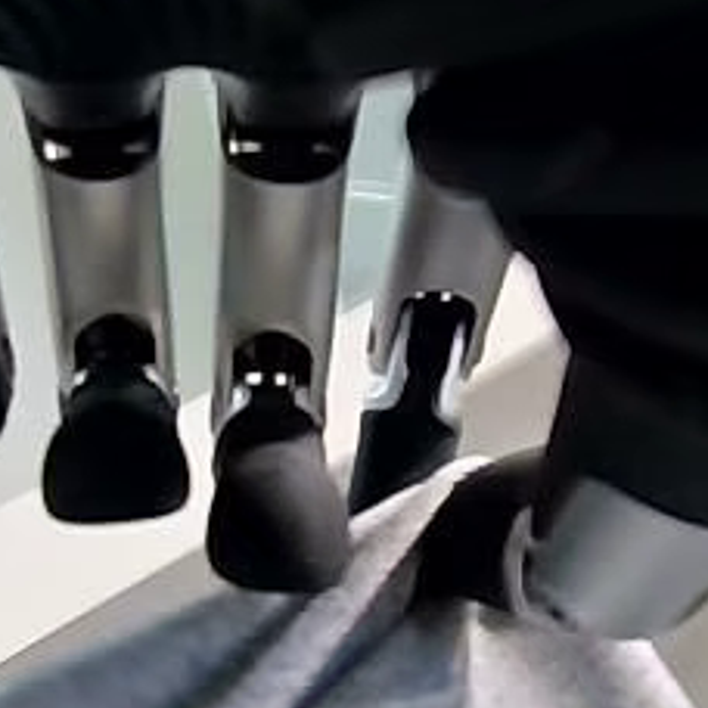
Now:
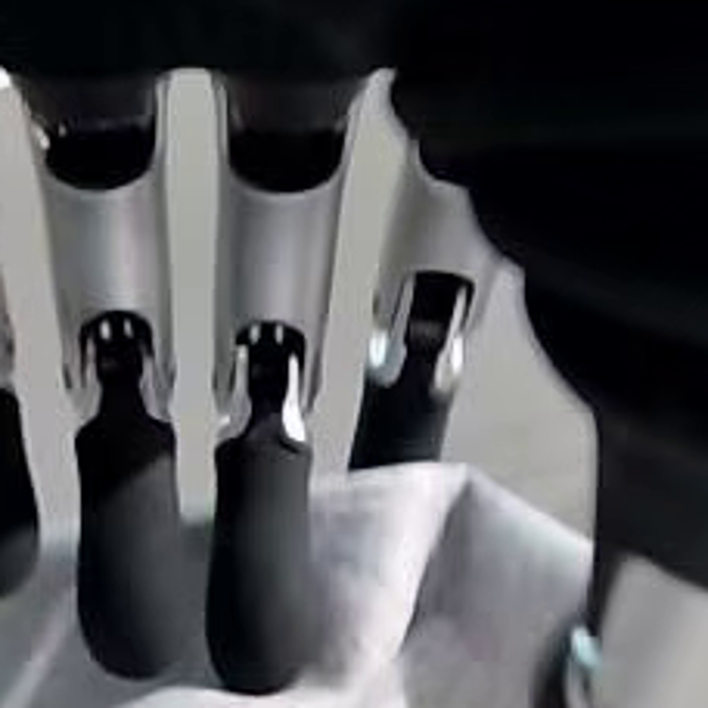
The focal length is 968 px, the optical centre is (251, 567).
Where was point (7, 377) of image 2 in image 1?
moved
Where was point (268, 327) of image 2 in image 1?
moved
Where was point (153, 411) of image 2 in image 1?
moved
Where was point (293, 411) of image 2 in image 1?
moved
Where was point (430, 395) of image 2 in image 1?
moved
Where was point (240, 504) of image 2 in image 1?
moved
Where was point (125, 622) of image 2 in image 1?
moved
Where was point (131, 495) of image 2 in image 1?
moved
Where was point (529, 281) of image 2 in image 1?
on the gripper
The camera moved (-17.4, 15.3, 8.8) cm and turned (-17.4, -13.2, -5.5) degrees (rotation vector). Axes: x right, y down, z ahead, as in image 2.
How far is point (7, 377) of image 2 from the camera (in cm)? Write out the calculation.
In image 1: it moved, so can't triangulate
Estimated depth ≈ 12.3 cm
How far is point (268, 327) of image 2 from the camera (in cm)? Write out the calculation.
In image 1: it moved, so can't triangulate
Estimated depth ≈ 12.1 cm
